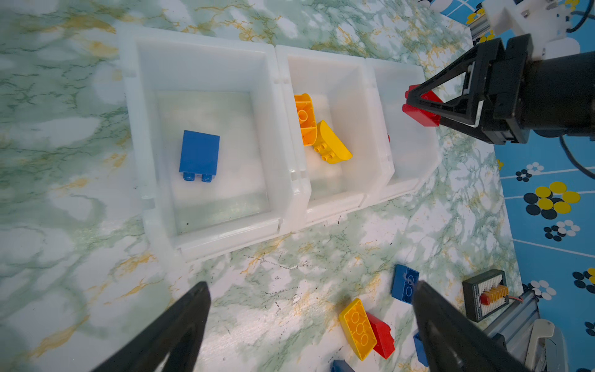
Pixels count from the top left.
[request] In image terms, which way, right or left, should the gripper shift to go from the blue lego at <199, 157> over to the small red two-stud plastic brick at <385, 346>?
[reply] Right
[request] Which direction, left or right from the camera's perspective, does the blue lego at <199, 157> travel if someone pushes it directly toward the small red two-stud plastic brick at <385, 346>?
[reply] Right
[request] Turn the image a quarter turn anticlockwise: which of the blue lego at <199, 157> or the small red two-stud plastic brick at <385, 346> is then nearer the left-hand edge?
[reply] The blue lego
